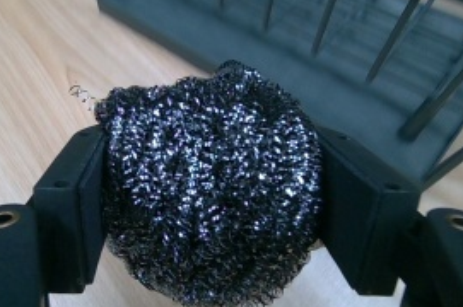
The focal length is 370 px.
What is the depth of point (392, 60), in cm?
19.5
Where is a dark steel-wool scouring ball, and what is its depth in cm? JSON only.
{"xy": [212, 203], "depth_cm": 8.1}
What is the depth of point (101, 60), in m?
0.24
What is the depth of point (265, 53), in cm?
21.4
